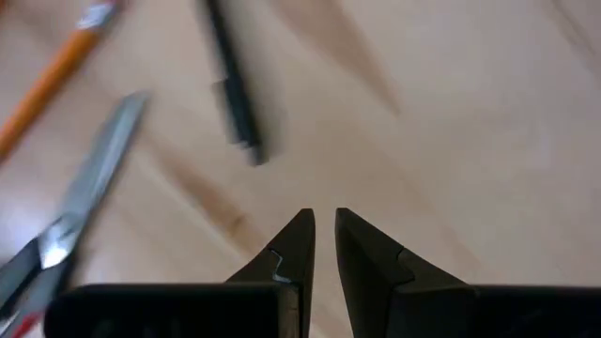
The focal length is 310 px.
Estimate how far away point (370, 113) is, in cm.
13.5
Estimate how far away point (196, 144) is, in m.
0.145
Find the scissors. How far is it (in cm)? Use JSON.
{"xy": [34, 273], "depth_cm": 16.3}
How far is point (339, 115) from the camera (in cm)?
13.7
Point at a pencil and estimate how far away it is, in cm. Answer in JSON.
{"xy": [84, 38], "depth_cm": 13.8}
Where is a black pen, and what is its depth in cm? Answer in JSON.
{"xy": [235, 84], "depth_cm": 13.5}
